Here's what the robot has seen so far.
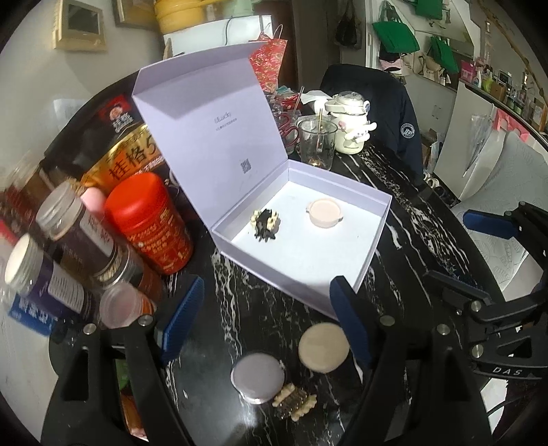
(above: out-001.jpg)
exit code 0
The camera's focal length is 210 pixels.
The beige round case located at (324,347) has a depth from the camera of 178mm.
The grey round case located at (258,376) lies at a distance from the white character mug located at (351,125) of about 520mm.
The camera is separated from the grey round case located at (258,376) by 158mm.
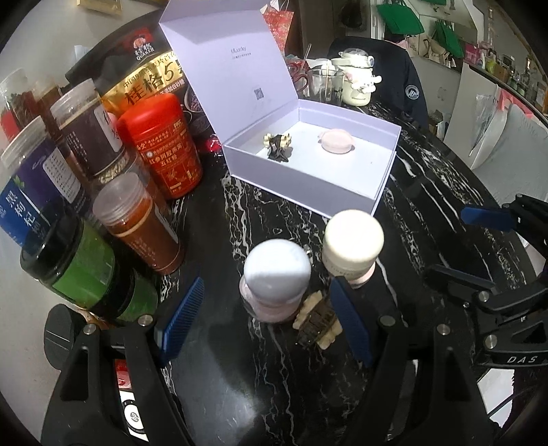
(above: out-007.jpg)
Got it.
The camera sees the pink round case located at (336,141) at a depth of 332mm.
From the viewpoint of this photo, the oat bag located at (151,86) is 250mm away.
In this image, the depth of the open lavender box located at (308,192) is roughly 256mm.
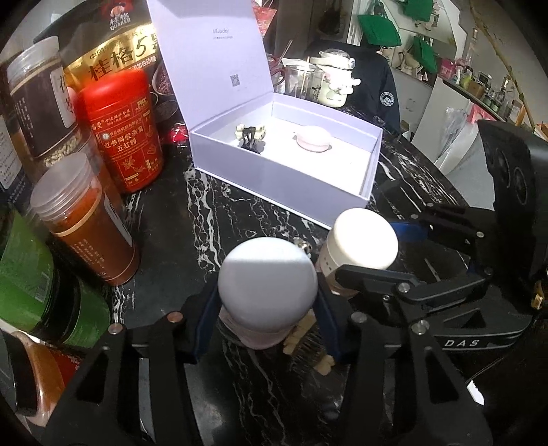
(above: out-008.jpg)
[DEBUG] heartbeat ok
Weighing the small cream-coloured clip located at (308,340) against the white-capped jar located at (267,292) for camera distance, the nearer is the white-capped jar.
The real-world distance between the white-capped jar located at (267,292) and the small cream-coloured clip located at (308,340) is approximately 69mm.
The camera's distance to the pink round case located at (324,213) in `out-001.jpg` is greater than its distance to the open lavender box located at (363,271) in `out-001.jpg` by 89mm.
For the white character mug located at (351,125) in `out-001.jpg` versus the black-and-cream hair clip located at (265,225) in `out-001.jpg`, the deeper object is the white character mug.
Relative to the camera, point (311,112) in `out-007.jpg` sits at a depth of 396mm.
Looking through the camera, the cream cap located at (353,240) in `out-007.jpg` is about 161mm away.
